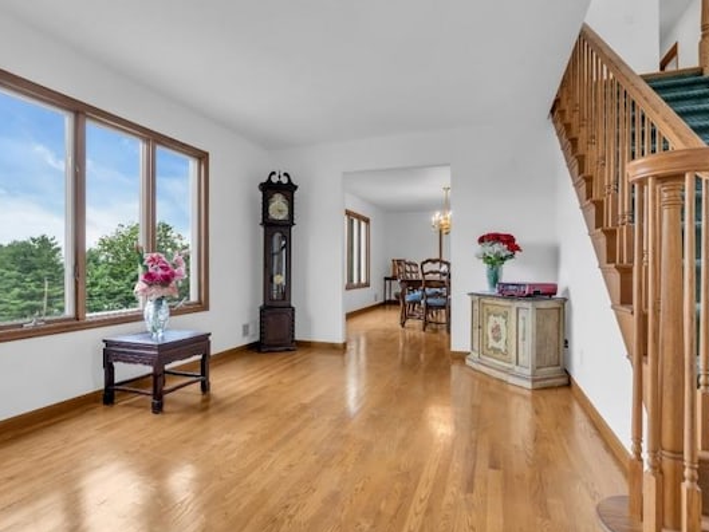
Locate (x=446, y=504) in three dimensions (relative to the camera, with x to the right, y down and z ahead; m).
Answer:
(0.40, 1.02, 1.81)

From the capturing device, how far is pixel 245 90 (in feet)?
12.1

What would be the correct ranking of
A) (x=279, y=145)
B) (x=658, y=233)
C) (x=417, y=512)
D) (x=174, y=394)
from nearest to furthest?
(x=658, y=233) < (x=417, y=512) < (x=174, y=394) < (x=279, y=145)

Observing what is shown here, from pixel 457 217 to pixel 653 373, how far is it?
380cm

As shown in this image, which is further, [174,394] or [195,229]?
[195,229]

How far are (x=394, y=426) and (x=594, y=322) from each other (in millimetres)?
1499

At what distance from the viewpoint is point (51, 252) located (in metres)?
2.99

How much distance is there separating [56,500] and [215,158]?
351cm

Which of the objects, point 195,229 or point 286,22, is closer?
point 286,22

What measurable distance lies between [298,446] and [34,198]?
2425 millimetres

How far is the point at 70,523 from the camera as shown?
65.7 inches

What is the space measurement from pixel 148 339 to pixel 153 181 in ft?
5.05

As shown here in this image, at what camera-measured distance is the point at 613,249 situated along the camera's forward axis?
7.53 ft

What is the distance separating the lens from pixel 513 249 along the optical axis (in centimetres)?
412

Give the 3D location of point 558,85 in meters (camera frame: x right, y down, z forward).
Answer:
(1.74, -1.54, 3.60)

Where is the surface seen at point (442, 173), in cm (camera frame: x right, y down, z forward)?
(137, -143, 653)

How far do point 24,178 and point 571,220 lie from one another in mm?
4117

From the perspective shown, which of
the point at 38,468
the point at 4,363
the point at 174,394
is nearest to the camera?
the point at 38,468

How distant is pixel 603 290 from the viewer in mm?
2569

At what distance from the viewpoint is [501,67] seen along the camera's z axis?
3.27 m

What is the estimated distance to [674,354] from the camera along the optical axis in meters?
1.04

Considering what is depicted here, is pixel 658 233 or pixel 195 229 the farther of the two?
pixel 195 229

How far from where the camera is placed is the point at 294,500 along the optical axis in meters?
1.85
